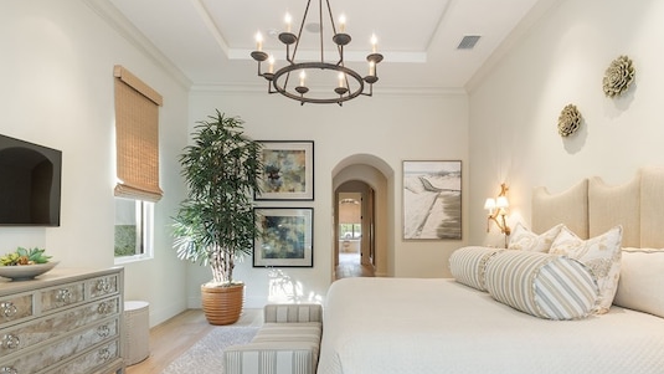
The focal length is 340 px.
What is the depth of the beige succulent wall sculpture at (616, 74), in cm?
221.5
